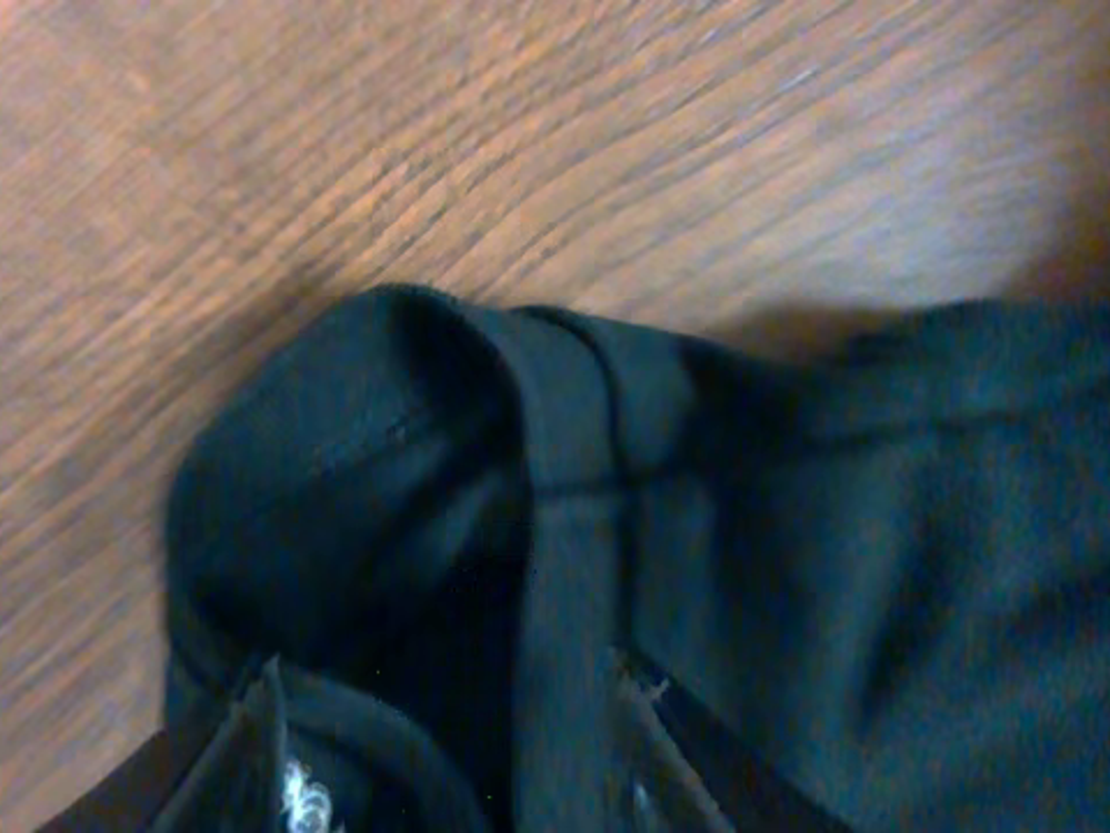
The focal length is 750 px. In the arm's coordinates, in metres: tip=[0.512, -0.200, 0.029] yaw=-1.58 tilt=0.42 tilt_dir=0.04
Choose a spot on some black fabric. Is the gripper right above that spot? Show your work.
Black fabric: pixel (496, 494)
Going straight down, the gripper lands at: (445, 626)
Offset right in the image ≈ 0.008 m
Offset up in the image ≈ 0.021 m
Image right, in the arm's axes = (cos(yaw), sin(yaw)) = (cos(-1.58), sin(-1.58)) = (-0.009, -1.000)
Image up, in the arm's axes = (-sin(yaw), cos(yaw)) = (1.000, -0.009)
Move = offset right × image right + offset up × image up = 0.008 × (-0.009, -1.000) + 0.021 × (1.000, -0.009) = (0.021, -0.008) m
Goal = tip + move = (0.512, -0.200) + (0.021, -0.008) = (0.533, -0.208) m
Length of the move = √(0.021² + (-0.008)²) = 0.022 m
Lined up (within 0.02 m)? 0.022 ≥ 0.02, so no
